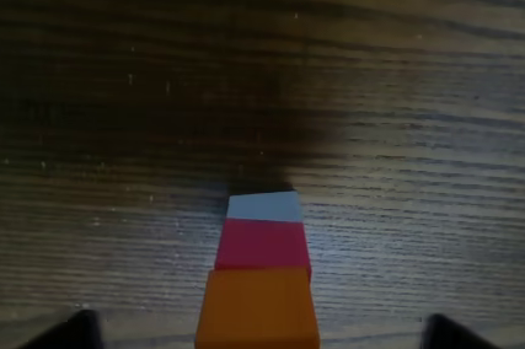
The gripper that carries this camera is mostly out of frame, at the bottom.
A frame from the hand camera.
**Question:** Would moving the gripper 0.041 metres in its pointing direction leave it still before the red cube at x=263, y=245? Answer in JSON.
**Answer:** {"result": false}

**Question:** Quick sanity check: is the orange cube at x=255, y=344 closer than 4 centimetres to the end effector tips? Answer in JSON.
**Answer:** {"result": true}

